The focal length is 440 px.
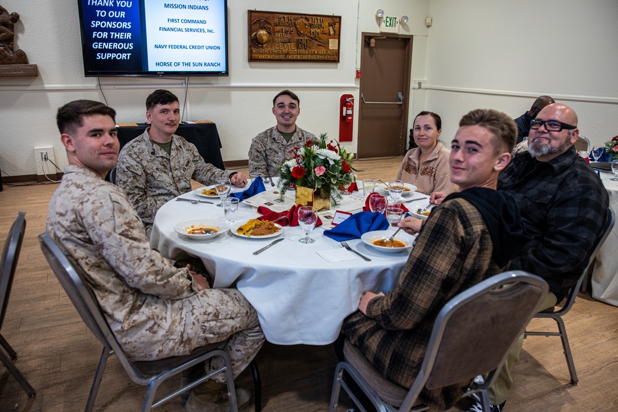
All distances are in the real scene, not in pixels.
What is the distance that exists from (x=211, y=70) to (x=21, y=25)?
2309mm

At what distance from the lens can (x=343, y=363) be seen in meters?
1.59

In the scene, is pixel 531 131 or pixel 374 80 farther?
pixel 374 80

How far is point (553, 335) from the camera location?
90.4 inches

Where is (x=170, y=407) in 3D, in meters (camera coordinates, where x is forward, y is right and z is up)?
(1.97, -0.62, -0.91)

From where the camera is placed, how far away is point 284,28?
6.62 meters

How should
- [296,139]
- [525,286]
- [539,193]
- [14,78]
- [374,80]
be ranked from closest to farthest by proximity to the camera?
[525,286], [539,193], [296,139], [14,78], [374,80]

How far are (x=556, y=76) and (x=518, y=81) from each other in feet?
1.95

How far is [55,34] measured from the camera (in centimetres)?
550

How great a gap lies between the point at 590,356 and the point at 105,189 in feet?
8.42

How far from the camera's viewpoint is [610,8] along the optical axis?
498 cm

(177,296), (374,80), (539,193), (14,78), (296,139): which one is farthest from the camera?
(374,80)

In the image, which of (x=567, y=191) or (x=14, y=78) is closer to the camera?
(x=567, y=191)

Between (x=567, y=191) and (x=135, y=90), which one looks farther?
(x=135, y=90)

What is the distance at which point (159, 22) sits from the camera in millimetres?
5777

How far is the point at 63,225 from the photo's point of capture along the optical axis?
140 cm

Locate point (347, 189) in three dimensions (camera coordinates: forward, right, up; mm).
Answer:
(2691, 237, 102)

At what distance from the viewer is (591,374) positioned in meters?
2.26

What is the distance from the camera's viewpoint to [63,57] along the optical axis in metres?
5.61

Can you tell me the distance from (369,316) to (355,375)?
207mm

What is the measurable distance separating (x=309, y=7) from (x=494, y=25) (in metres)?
2.76

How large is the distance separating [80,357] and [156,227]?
91 cm

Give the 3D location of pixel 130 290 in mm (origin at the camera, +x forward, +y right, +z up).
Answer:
(1526, -621, -295)
